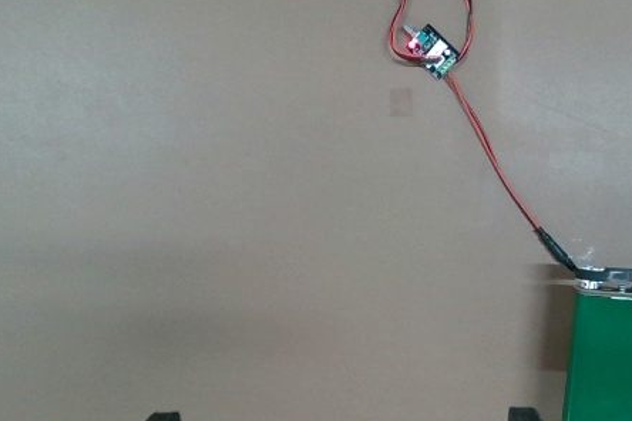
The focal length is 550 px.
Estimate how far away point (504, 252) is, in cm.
59.7
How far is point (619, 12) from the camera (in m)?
0.582
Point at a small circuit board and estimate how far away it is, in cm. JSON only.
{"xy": [427, 43], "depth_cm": 57.4}
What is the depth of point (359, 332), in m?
0.601
